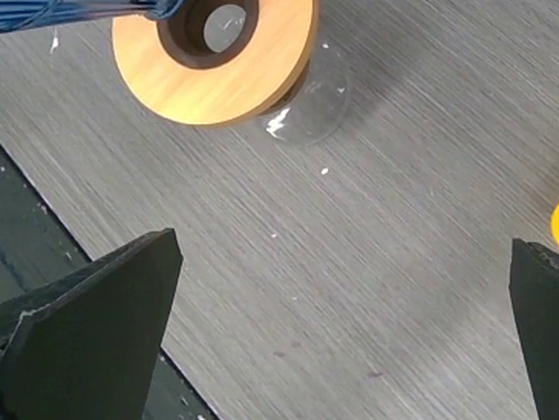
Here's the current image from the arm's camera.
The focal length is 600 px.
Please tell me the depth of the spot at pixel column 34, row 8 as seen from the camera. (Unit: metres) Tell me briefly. The spot at pixel column 34, row 8 sits about 0.263m away.
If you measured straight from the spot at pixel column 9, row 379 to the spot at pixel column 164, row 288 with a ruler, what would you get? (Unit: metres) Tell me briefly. My estimate is 0.065m.
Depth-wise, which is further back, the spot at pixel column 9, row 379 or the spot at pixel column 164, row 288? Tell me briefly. The spot at pixel column 164, row 288 lies farther out.
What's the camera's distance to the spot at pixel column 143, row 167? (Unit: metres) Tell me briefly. I'd estimate 0.507m.
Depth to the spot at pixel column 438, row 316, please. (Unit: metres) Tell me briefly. Close to 0.412m.
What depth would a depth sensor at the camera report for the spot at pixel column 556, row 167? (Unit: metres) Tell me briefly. Its depth is about 0.387m.
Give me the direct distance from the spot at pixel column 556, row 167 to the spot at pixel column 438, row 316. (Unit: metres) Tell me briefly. My estimate is 0.130m.
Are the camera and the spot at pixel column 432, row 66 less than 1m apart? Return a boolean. True
